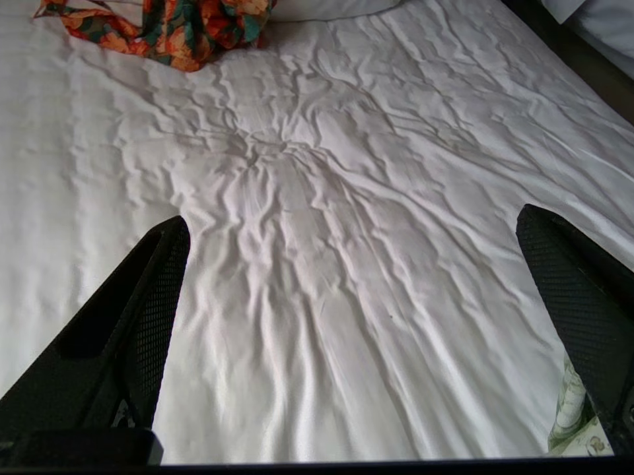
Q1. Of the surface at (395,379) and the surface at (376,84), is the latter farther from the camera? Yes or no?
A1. yes

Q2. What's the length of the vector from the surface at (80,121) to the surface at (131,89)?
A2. 10.6 cm

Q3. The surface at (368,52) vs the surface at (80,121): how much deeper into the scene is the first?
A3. 18.2 cm

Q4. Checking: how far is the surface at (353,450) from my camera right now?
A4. 41.5 cm

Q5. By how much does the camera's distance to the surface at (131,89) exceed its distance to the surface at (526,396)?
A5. 26.2 cm

